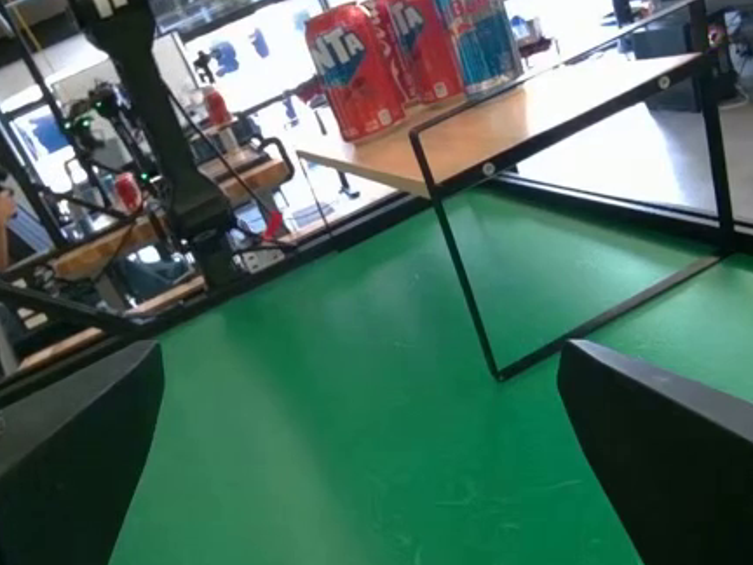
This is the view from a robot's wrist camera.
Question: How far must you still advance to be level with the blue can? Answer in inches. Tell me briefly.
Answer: About 16.2 inches.

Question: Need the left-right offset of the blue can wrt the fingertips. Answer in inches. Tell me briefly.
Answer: Around 4.8 inches right.

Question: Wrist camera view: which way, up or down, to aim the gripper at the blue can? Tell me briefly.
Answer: In the picture, up.

